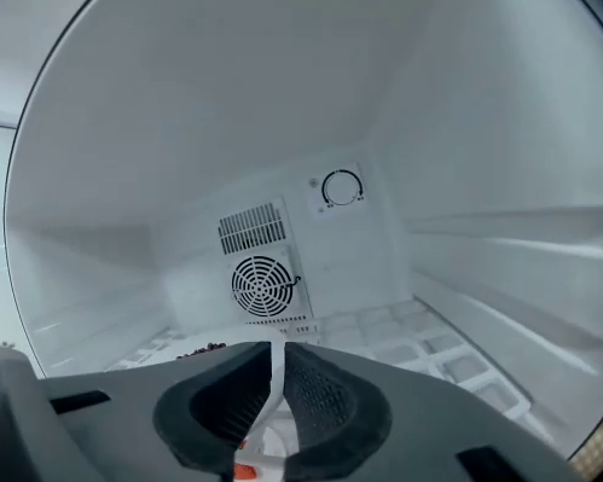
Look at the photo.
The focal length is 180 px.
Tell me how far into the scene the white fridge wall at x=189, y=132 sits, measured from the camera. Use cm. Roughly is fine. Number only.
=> 10
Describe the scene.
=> The camera looks into the pale interior of what appears to be a fridge or freezer, with a slatted vent, a round fan grille and a dial on the back wall. A white grid-like rack lies toward the bottom, with some small dark red items near its left part. The gripper's dark-padded fingers are in the foreground, around a white object with a bit of orange-red below.
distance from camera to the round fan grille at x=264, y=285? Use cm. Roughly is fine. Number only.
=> 21
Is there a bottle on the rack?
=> No, none is visible.
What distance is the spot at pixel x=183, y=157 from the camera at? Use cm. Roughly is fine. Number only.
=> 12
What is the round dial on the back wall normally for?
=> Adjusting a setting, likely the temperature.
